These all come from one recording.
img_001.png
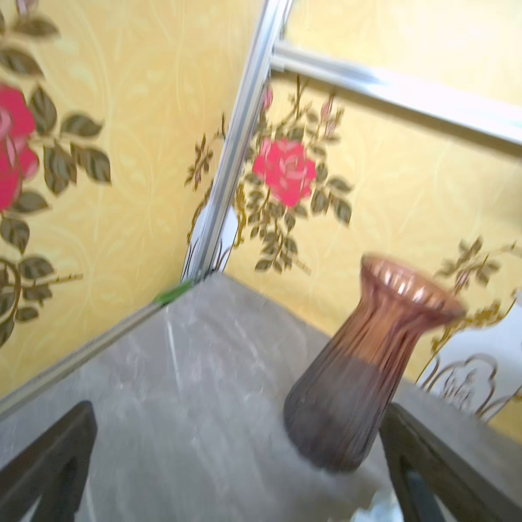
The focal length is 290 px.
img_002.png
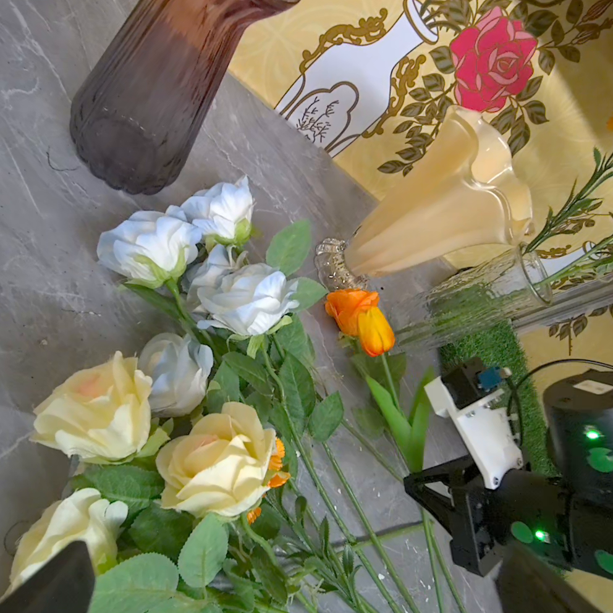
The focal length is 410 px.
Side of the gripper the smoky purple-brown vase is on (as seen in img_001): right
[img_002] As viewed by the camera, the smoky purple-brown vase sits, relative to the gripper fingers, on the left.
